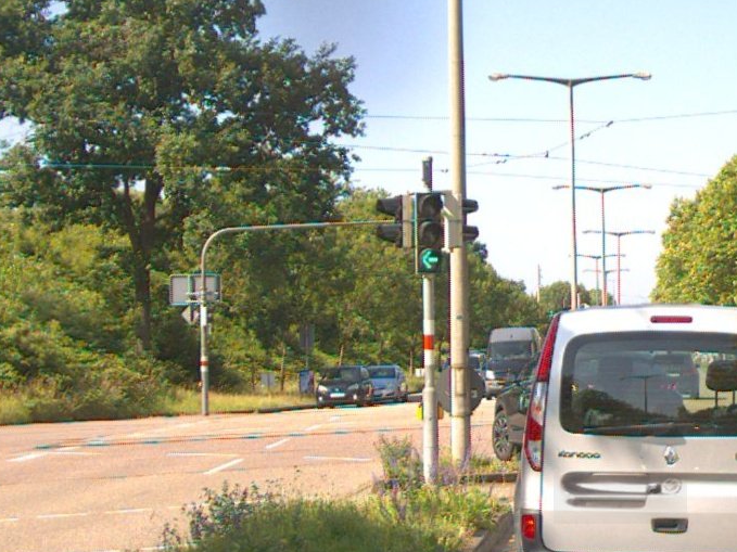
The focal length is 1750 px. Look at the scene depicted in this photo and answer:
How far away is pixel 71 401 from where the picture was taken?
4948 centimetres

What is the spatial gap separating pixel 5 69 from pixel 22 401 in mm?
23427

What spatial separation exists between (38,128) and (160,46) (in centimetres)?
544

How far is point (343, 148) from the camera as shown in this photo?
248ft

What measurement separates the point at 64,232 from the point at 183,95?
291 inches

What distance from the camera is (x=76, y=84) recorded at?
69463mm

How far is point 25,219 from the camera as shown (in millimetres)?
75615

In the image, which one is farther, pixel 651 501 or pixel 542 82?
pixel 542 82

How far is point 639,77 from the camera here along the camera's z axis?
57176 millimetres

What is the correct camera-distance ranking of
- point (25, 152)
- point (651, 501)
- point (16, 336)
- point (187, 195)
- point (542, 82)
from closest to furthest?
point (651, 501) < point (16, 336) < point (542, 82) < point (25, 152) < point (187, 195)

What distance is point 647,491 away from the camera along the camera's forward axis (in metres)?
9.24

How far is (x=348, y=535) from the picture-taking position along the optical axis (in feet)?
40.6

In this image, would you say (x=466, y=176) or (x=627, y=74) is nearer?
(x=466, y=176)

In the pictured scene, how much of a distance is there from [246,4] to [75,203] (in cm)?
1019

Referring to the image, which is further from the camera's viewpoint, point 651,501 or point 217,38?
point 217,38

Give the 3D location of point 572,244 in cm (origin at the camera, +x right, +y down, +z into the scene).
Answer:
(664, -98, 5712)

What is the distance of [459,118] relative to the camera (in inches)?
849

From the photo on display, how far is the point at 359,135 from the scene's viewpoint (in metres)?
73.8

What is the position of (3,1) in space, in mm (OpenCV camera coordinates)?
(-13767, -10005, 70589)

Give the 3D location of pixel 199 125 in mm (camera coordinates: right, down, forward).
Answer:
(-6296, -5436, 68413)

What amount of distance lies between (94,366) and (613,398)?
149 ft

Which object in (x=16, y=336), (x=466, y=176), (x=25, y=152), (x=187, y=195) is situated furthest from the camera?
(x=187, y=195)

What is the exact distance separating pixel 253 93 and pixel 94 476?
52.1 m
